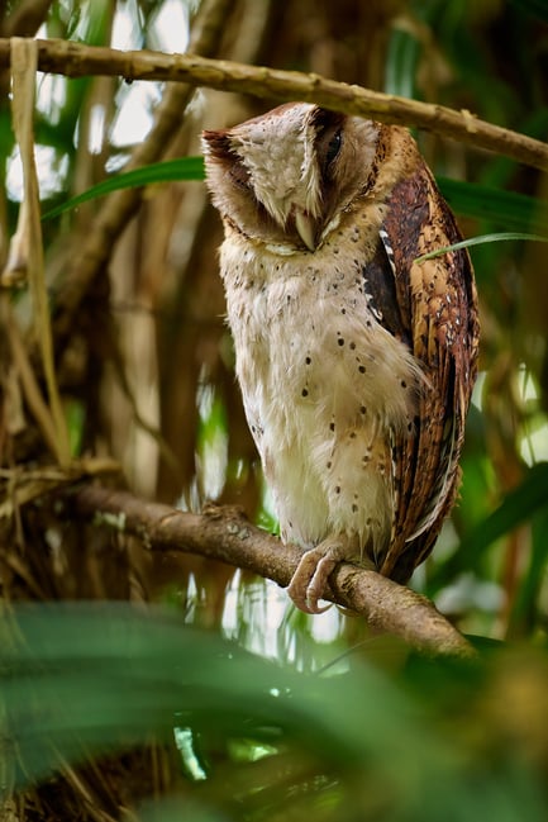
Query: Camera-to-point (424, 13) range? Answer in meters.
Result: 0.953 metres
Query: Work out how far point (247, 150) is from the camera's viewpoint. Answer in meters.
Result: 0.723 metres
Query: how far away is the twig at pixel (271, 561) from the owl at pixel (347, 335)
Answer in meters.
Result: 0.114 metres
